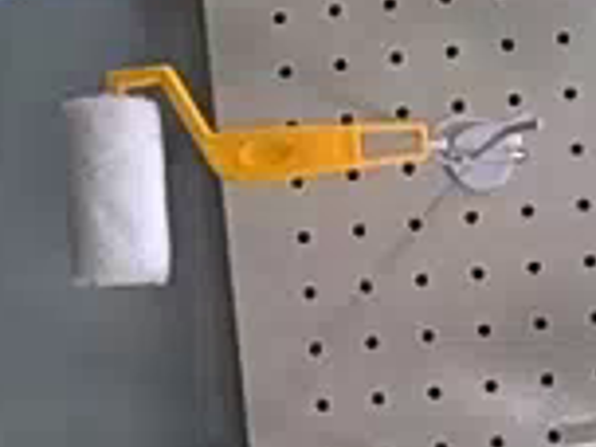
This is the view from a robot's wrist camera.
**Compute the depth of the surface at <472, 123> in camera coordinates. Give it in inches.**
Approximately 17.3 inches.

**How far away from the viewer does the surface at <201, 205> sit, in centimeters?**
Approximately 48.3 centimeters.

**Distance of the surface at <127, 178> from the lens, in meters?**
0.362 meters or so.

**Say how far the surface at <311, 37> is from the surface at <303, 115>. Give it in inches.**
Around 1.6 inches, point to point.

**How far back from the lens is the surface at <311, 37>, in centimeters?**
It's roughly 45.2 centimeters from the lens.

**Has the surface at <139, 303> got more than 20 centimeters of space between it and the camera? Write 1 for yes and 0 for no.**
1

